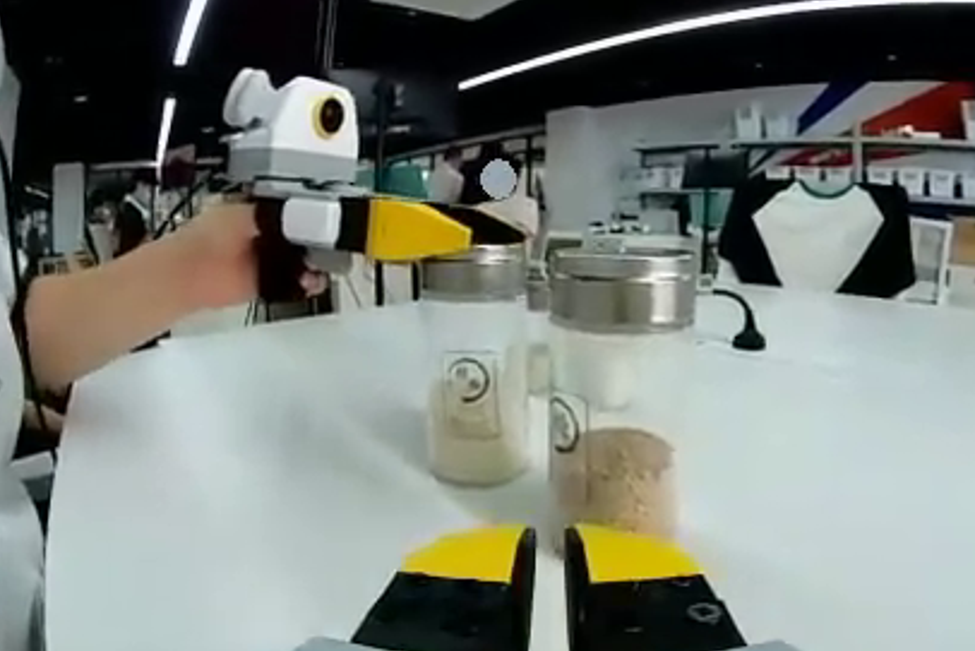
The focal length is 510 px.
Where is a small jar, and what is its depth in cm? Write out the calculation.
Position in the image: (471, 291)
Edge pixels: (431, 367), (527, 363)
Size in pixels = sqrt((527 - 431)**2 + (367 - 363)**2) = 96 px
Real size ~ 4.4 cm
Depth = focal length * real size / size in pixels = 510 * 4.4 / 96 = 23.4 cm
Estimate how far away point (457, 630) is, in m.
0.068
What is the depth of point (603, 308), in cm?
16.5
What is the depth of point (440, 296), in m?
0.220
